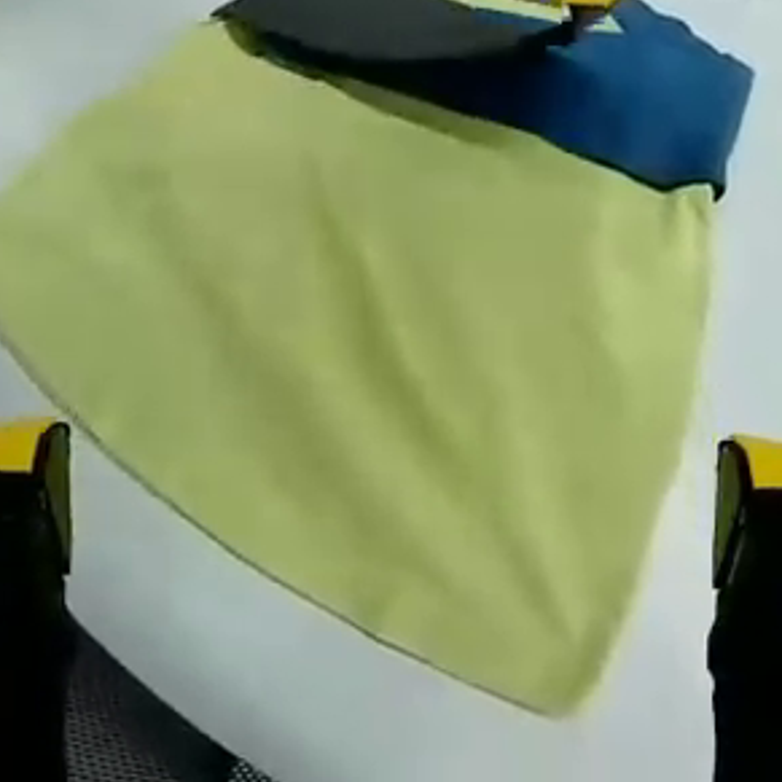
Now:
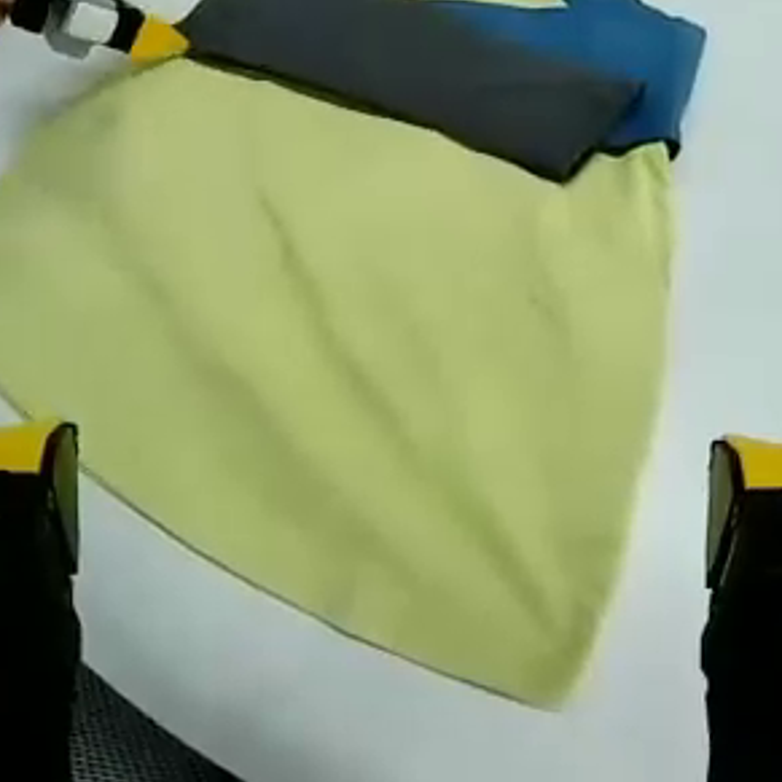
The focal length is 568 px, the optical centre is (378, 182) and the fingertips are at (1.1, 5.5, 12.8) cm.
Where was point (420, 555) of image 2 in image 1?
[449, 563]
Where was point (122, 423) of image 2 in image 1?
[153, 410]
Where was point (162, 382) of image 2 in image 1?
[199, 374]
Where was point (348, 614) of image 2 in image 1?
[374, 618]
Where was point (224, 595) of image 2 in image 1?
[250, 590]
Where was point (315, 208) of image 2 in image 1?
[367, 211]
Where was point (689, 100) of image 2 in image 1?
[735, 141]
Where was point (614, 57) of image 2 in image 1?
[665, 89]
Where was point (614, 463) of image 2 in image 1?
[641, 488]
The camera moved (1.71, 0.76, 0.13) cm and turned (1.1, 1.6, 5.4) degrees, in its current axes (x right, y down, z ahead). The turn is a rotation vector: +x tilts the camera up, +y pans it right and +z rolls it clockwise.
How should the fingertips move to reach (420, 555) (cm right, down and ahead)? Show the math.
Match in image 1: (449, 563)
Lens distortion: too large to triangulate
Estimated depth ≈ 14.8 cm
Right of the camera ≈ 1.3 cm
Down from the camera ≈ 11.6 cm
From the fingertips = (right, down, depth) - fingertips = (1.3, 11.6, 14.8) - (1.1, 5.5, 12.8) = (0.2, 6.1, 2.0) cm
Between the fingers? no
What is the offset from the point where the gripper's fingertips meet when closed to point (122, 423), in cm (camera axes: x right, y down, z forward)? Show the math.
Match in image 1: (153, 410)
Lens distortion: too large to triangulate
Estimated depth ≈ 18.5 cm
Right of the camera ≈ -9.7 cm
Down from the camera ≈ 9.1 cm
From the fingertips = (right, down, depth) - fingertips = (-9.7, 9.1, 18.5) - (1.1, 5.5, 12.8) = (-10.8, 3.6, 5.7) cm
Between the fingers? no
